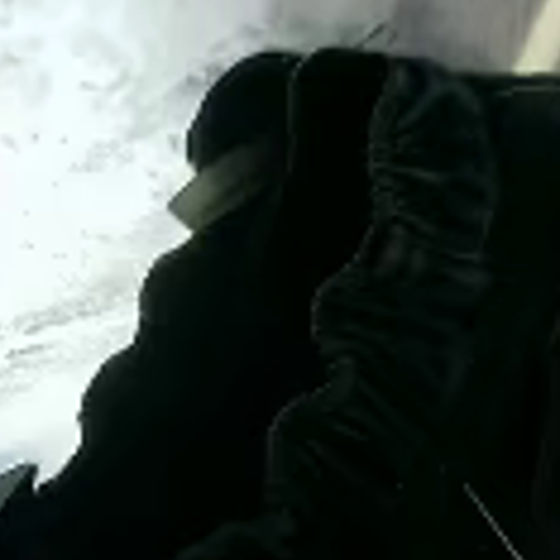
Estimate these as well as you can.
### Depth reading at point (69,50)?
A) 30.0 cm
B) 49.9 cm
A

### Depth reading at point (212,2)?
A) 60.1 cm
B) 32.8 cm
B

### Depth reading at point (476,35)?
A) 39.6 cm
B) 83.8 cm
A

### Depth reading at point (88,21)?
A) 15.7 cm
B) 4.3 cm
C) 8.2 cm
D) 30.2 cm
D

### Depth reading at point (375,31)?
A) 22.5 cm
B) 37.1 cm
B

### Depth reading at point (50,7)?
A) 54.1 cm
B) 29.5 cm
B

